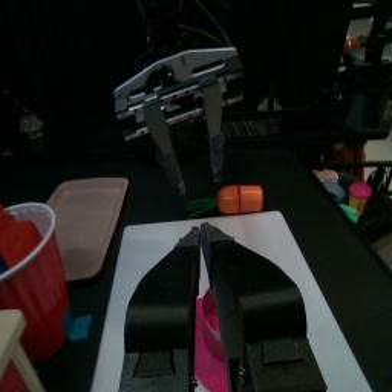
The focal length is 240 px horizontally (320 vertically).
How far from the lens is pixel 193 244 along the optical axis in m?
0.12

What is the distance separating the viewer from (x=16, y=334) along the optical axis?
16.3 centimetres

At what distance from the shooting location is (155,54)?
0.27 m

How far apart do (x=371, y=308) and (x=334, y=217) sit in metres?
0.14

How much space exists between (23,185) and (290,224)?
54.7 centimetres

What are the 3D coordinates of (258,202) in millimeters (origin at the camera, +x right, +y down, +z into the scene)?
(105, 8, 405)

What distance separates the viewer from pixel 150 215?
1.397ft

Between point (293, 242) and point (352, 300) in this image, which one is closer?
point (352, 300)

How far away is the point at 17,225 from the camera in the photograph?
256 mm

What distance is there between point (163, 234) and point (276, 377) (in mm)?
331

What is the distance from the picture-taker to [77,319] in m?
0.29

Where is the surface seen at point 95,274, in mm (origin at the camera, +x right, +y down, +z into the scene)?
(-137, 80, 328)

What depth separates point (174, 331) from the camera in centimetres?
7.0

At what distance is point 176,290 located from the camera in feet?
0.26

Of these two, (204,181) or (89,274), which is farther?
(204,181)

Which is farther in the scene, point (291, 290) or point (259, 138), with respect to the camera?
point (259, 138)

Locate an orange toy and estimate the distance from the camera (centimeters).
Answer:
(241, 198), 40.5 centimeters

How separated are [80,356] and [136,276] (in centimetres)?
9.8
